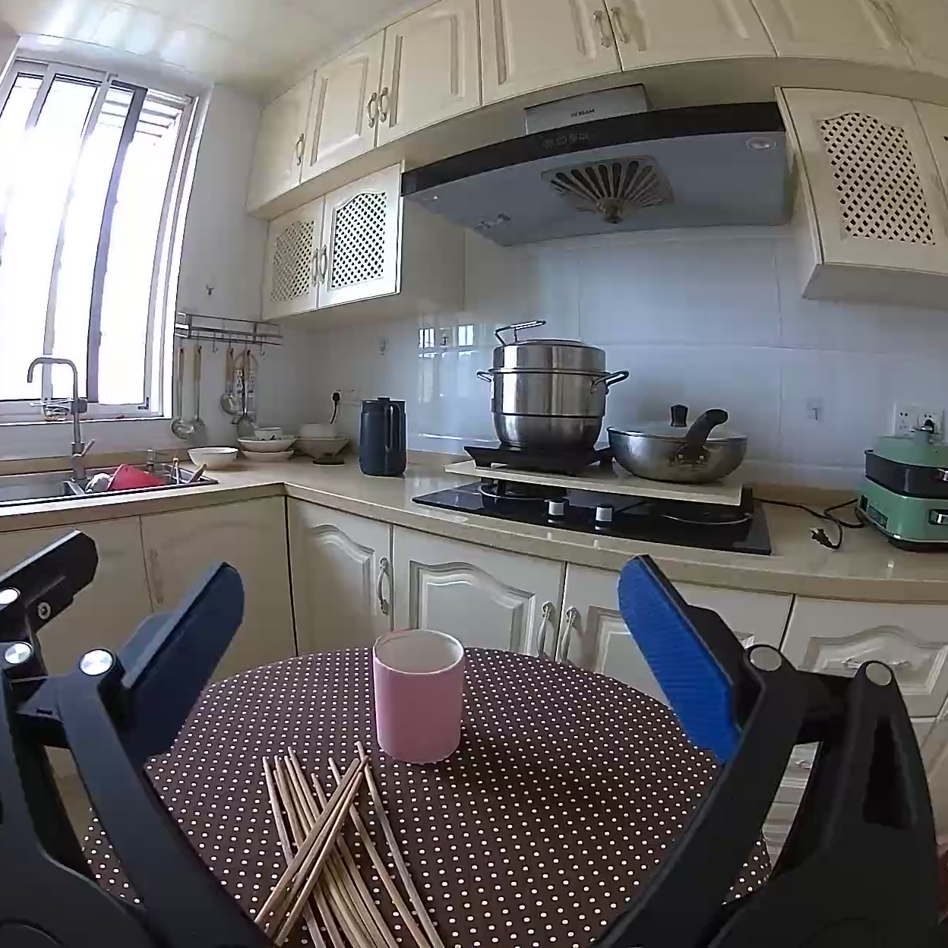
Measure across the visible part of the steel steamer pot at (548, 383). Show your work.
True size ≈ 27.4 cm
Opposite edges: (492, 367), (602, 420)
Size in pixels = sqrt((602 - 492)^2 + (420 - 367)^2) = 122 px
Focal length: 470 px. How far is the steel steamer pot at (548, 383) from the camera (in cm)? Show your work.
Depth = focal length * true size / size in pixels = 470 * 27.4 / 122 = 105.6 cm
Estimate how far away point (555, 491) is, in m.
0.968
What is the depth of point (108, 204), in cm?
124.6
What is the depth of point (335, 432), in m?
1.771
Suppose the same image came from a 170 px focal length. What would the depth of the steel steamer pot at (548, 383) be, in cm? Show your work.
Depth = focal length * true size / size in pixels = 170 * 27.4 / 122 = 38.2 cm
